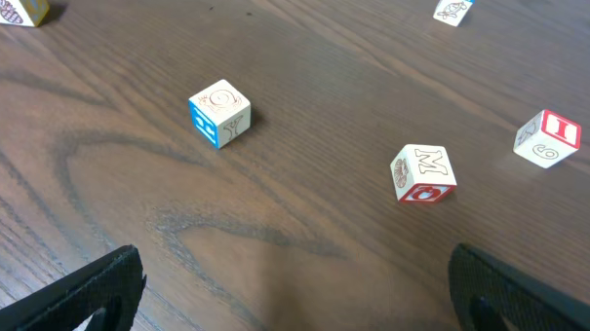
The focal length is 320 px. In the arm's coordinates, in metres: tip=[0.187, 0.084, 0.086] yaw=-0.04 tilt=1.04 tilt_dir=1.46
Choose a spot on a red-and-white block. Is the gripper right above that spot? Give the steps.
Red-and-white block: at (424, 180)
Where the gripper would land: (268, 315)
Error right in the image ≈ 0.094 m
Error up in the image ≈ 0.076 m
Image right, in the arm's axes = (cos(yaw), sin(yaw)) = (cos(-0.04), sin(-0.04)) = (0.999, -0.040)
Image up, in the arm's axes = (-sin(yaw), cos(yaw)) = (0.040, 0.999)
Move = error right × image right + error up × image up = 0.094 × (0.999, -0.040) + 0.076 × (0.040, 0.999) = (0.097, 0.072) m
New position = tip + move = (0.187, 0.084) + (0.097, 0.072) = (0.284, 0.156) m
Length of the move = √(0.097² + 0.072²) = 0.121 m
Lined up (within 0.02 m)? 0.121 ≥ 0.02, so no
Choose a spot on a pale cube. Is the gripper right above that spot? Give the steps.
Pale cube: at (218, 105)
Where the gripper would land: (268, 315)
Error right in the image ≈ -0.041 m
Error up in the image ≈ 0.119 m
Image right, in the arm's axes = (cos(yaw), sin(yaw)) = (cos(-0.04), sin(-0.04)) = (0.999, -0.040)
Image up, in the arm's axes = (-sin(yaw), cos(yaw)) = (0.040, 0.999)
Move = error right × image right + error up × image up = -0.041 × (0.999, -0.040) + 0.119 × (0.040, 0.999) = (-0.036, 0.121) m
New position = tip + move = (0.187, 0.084) + (-0.036, 0.121) = (0.151, 0.205) m
Length of the move = √((-0.036)² + 0.121²) = 0.126 m
Lined up (within 0.02 m)? 0.126 ≥ 0.02, so no
